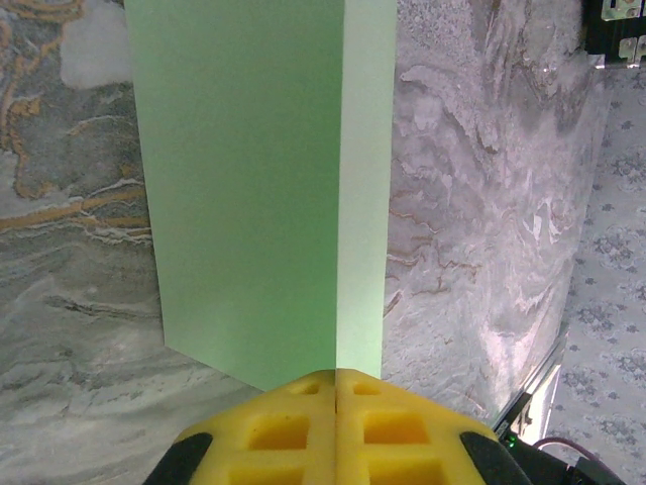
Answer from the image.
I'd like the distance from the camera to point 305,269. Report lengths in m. Roughly 0.079 meters.
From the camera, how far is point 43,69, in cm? Looks like 7.5 centimeters.
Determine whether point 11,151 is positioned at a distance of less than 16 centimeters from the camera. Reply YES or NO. YES
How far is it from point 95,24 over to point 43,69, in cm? That's roughly 1.4 centimeters.
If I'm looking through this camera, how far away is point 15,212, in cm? 7.6 centimeters or so.
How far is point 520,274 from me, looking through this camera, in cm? The depth is 35.2 centimeters.
